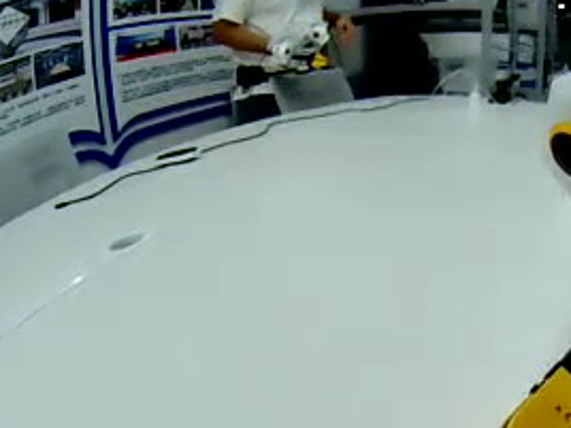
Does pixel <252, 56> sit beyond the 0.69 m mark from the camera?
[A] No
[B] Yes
[B]
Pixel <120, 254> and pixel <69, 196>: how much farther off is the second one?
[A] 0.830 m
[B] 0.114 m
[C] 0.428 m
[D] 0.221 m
[C]
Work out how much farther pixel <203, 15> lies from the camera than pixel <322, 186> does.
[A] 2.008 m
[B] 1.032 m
[A]
